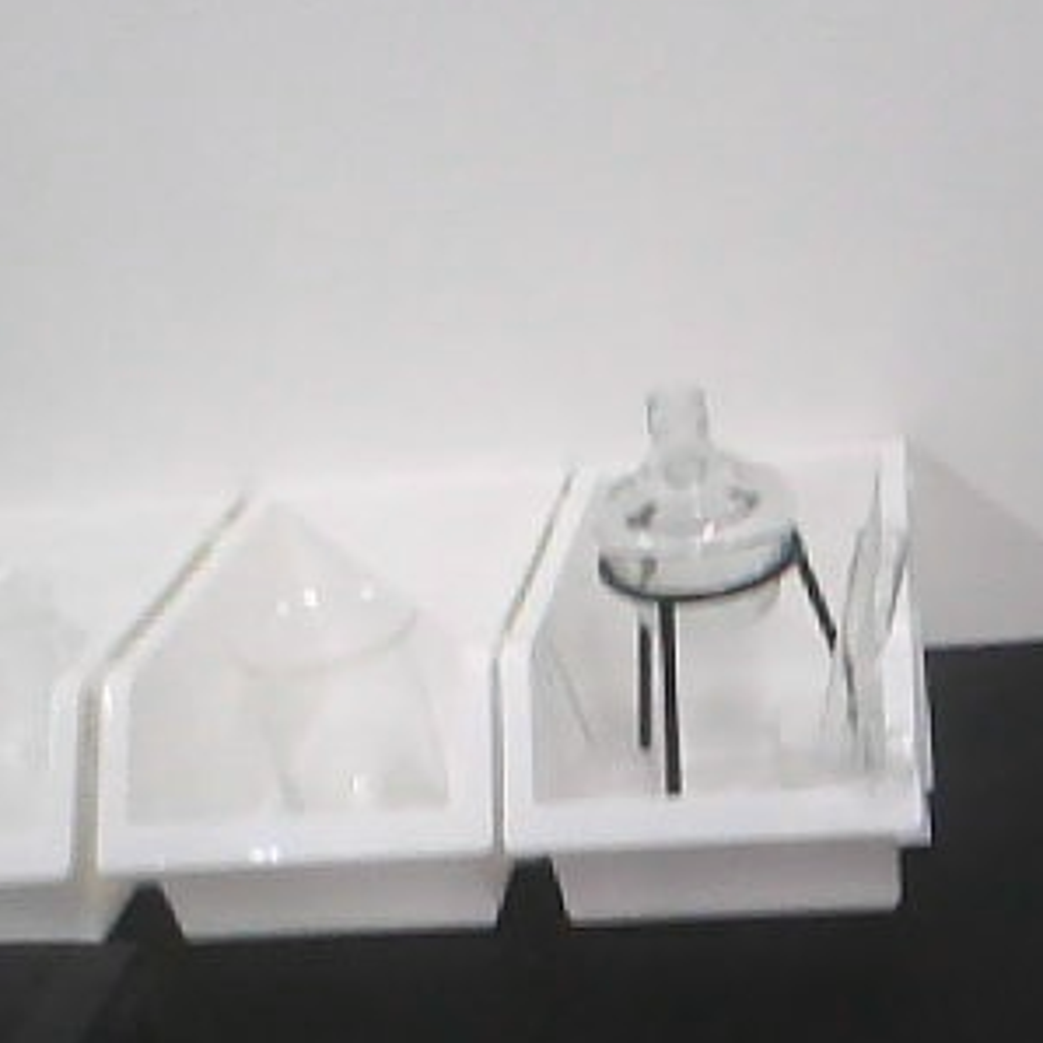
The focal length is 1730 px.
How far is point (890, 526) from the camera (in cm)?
71.0
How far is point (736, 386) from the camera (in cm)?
79.0
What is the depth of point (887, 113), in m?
0.727
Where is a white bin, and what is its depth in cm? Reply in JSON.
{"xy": [253, 841], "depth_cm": 64.7}
